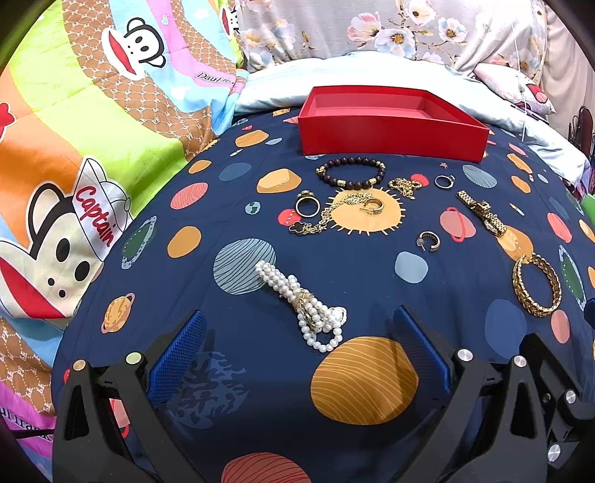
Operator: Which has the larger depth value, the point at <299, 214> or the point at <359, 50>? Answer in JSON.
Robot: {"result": "point at <359, 50>"}
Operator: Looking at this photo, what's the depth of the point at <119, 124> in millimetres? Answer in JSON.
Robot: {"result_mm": 230}
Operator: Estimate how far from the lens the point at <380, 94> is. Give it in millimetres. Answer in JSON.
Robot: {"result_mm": 370}
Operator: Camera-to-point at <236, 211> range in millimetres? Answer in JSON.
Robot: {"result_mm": 205}
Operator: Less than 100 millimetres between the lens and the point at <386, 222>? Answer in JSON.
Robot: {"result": false}
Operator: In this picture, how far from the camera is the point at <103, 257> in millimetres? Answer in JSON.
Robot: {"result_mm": 207}
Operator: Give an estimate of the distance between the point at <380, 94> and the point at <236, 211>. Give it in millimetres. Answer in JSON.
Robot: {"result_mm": 386}
